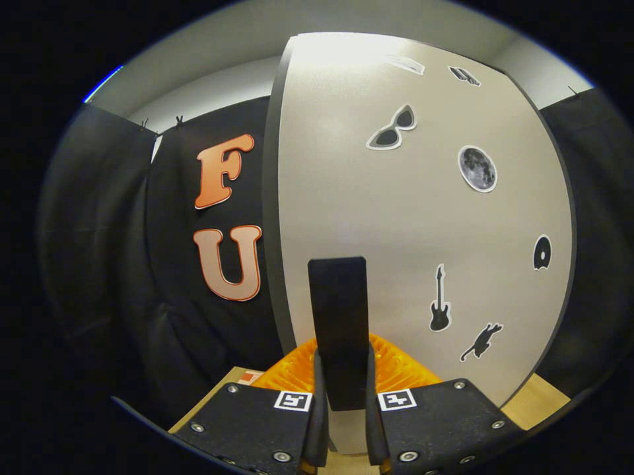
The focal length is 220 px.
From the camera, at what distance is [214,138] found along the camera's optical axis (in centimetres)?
76.2

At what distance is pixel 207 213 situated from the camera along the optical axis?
2.447 feet

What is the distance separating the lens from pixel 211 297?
74.4cm

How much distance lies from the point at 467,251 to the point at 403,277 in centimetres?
5.6

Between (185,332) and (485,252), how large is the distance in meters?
1.035

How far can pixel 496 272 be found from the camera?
0.129 meters

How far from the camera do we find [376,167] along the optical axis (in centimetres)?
14.0

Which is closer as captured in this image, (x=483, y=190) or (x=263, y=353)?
(x=483, y=190)

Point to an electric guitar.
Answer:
(439, 299)

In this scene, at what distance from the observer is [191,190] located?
30.17 inches

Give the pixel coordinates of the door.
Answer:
[271, 197]

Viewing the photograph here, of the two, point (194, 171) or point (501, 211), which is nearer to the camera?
point (501, 211)

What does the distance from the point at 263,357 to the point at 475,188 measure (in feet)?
2.922

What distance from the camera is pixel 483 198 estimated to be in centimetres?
12.8

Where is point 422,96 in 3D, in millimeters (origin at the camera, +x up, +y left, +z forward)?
(142, -84, 131)

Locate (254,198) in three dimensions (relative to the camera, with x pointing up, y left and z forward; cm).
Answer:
(15.3, 21.8, 71.8)

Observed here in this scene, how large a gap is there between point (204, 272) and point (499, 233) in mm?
864

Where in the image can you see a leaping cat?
[482, 341]

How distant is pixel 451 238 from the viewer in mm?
134

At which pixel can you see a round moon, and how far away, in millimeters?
(477, 169), 127 millimeters

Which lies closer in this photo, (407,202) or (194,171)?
(407,202)
